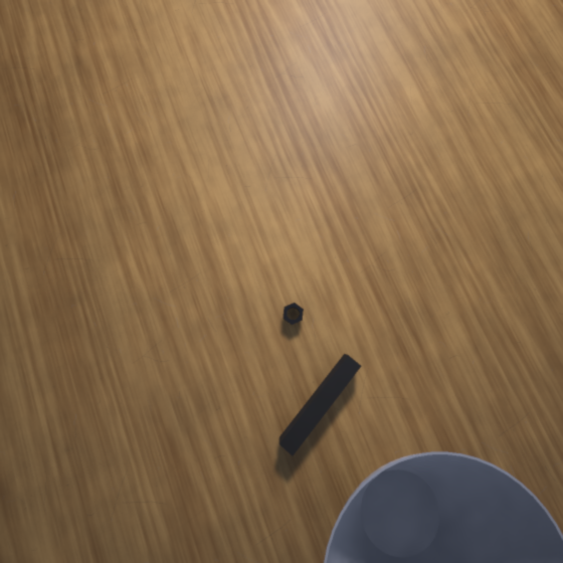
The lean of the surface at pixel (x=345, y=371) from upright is 89°.
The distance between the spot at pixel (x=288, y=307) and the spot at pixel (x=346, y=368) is 0.079 metres.
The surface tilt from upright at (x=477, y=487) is 29°.
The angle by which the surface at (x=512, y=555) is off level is 62°.
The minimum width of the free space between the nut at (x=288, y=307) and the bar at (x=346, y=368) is 0.053 metres.
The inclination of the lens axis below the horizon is 81°.
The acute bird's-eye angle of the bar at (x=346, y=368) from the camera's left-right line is 50°.
